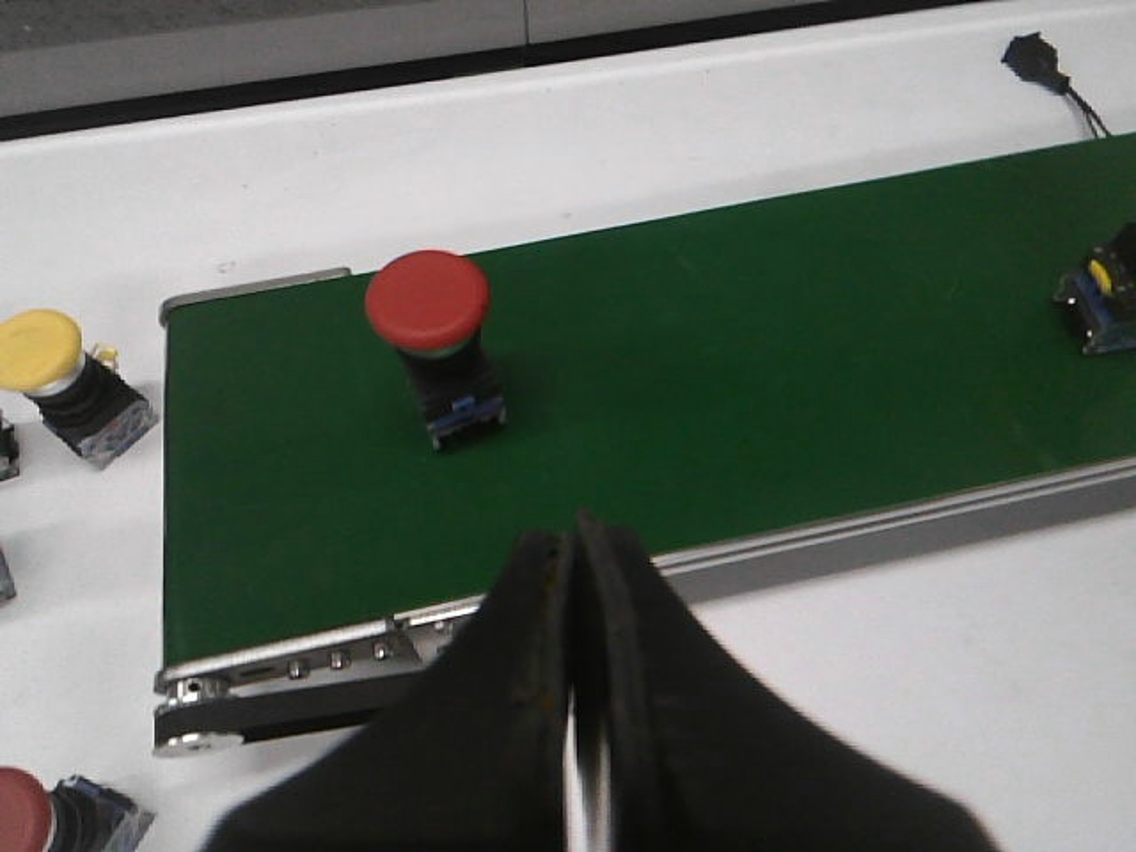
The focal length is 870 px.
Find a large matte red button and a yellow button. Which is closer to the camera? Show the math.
Large matte red button: pixel (428, 300), depth ≈ 26.2 cm
Yellow button: pixel (41, 341), depth ≈ 34.5 cm
Depths: 26.2 < 34.5
Answer: large matte red button
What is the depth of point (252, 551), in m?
0.308
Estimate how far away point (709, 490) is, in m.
0.316
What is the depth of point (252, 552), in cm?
30.7
